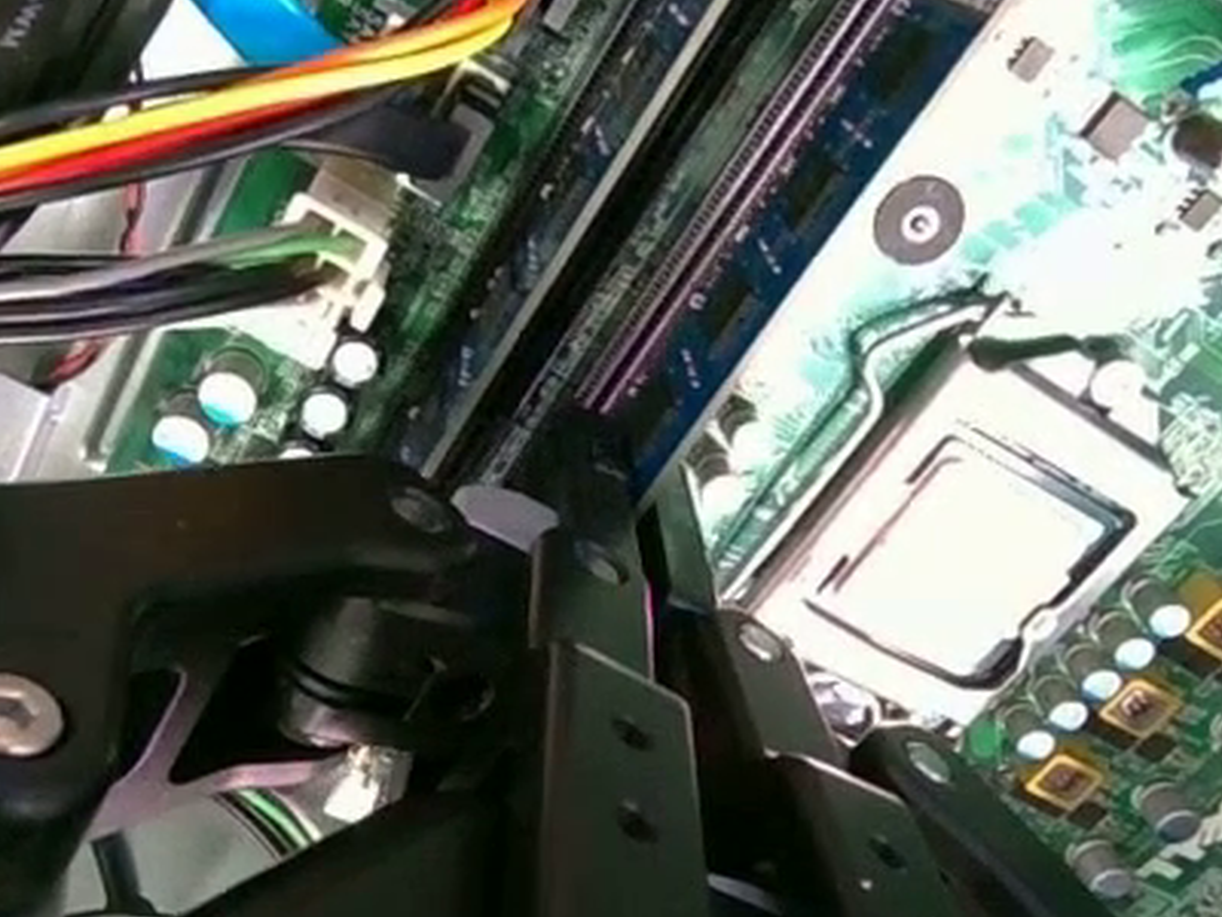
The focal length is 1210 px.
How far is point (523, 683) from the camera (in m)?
0.101
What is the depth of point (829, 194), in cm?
13.7
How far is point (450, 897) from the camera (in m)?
0.079
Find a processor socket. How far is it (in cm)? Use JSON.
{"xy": [991, 505], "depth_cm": 17.8}
